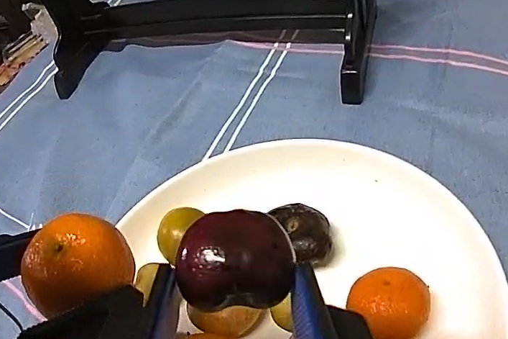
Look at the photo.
How much jaw opening does the dark fruit @ x=233, y=258 require? Give it in centimetres. Roughly is fine. Answer in a sentence.
Answer:
I'd estimate 3cm.
Estimate the distance from the camera to the dark fruit @ x=233, y=258. Give it in centimetres. Roughly is fine. Answer in a sentence.
Answer:
I'd say 11cm.
